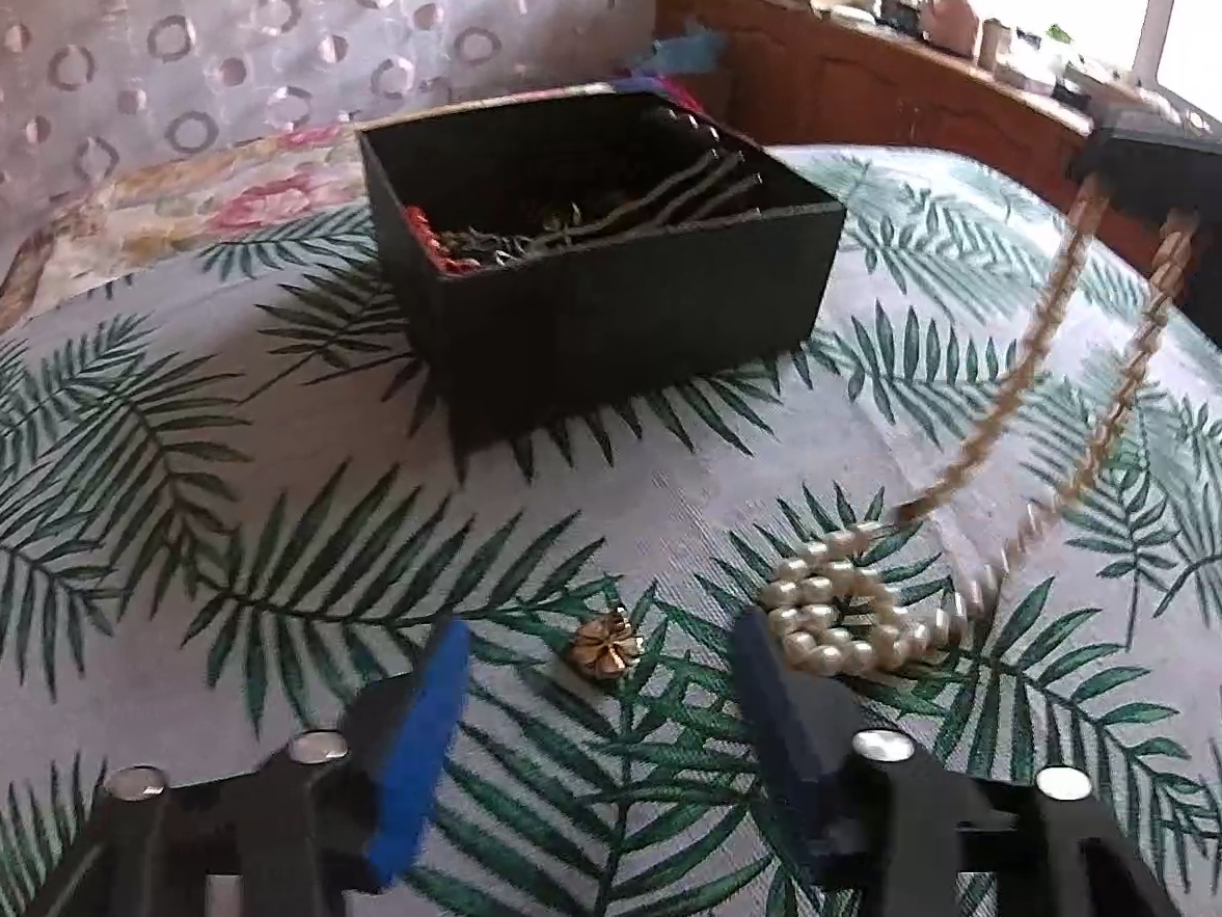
Q1. If an object sitting exactly at the photo's centre swapped places with the fern-print cloth @ <195, 504>, which way would the fern-print cloth @ <195, 504> move, right or left?
A1. right

Q2. Assuming grippers parked at each side edge of the image and the closer one picks things up, will the right gripper pick up the fern-print cloth @ <195, 504>?
A2. no

